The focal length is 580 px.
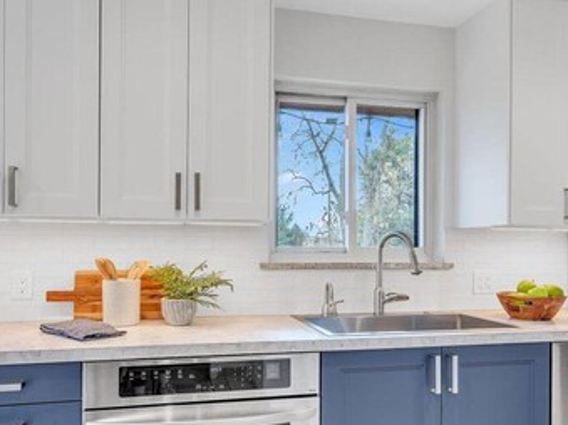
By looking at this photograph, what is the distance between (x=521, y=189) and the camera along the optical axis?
8.52 feet

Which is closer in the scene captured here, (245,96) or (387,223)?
(245,96)

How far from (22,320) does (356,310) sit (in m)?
1.49

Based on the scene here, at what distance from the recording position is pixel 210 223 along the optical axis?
2344 mm

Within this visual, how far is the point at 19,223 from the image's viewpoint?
7.82ft

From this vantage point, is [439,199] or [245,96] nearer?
[245,96]

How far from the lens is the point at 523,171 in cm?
261

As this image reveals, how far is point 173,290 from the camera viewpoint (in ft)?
7.41

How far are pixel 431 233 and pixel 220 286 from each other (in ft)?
3.84

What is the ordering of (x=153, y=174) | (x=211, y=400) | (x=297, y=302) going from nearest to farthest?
(x=211, y=400) < (x=153, y=174) < (x=297, y=302)

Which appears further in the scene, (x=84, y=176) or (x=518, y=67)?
(x=518, y=67)

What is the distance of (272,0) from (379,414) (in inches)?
65.4

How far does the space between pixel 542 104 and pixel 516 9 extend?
1.42 feet

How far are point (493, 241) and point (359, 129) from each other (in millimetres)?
907

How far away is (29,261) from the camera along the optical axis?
2.39 meters

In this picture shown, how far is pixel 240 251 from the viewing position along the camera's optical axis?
2.65 meters

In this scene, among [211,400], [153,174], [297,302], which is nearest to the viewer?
[211,400]

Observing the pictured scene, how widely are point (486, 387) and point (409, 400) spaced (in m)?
0.32

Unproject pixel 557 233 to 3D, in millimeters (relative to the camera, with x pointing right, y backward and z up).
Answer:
(1442, -3077, -117)

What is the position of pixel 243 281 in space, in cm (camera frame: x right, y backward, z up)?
(-19, -264, -32)

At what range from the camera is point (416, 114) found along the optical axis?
10.3 ft

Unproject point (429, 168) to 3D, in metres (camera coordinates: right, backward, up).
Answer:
(0.76, -3.08, 0.23)

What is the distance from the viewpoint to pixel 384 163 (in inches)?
121
